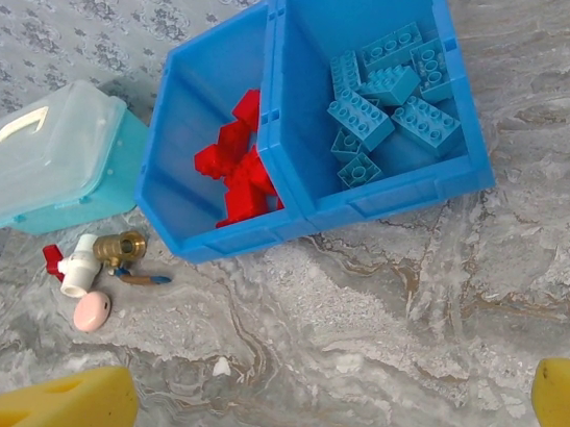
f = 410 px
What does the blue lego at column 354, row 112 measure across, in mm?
Approximately 31 mm.
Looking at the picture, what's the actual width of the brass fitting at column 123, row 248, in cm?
Approximately 3.9 cm.
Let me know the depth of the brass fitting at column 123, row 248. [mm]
Approximately 497 mm.
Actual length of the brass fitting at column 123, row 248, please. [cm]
Approximately 6.3 cm.
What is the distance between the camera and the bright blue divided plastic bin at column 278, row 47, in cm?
Approximately 36.9 cm.
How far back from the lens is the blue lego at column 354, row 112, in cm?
Approximately 38.3 cm.
